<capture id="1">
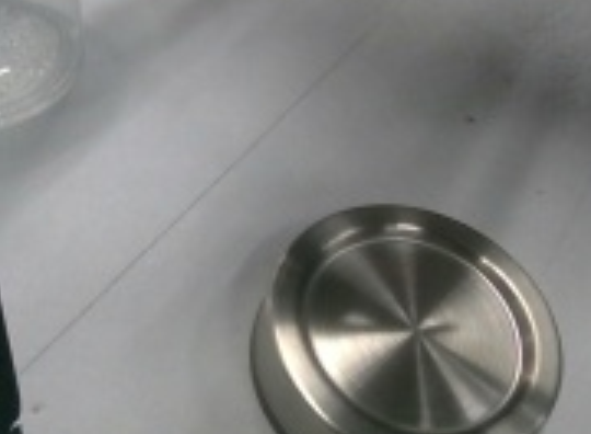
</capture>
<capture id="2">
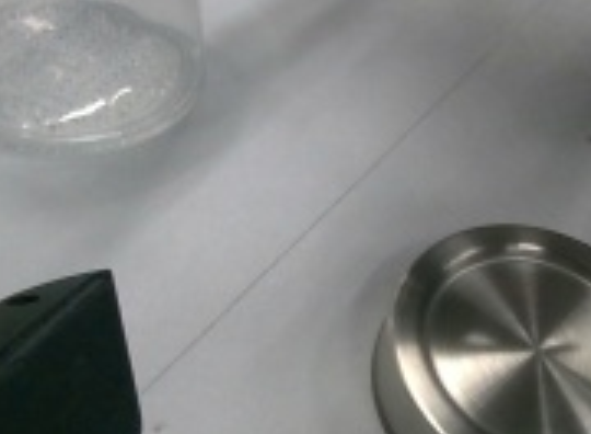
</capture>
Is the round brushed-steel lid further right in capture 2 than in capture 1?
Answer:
Yes
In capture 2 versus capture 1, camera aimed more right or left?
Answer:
Left
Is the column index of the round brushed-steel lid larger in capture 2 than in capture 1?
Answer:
Yes
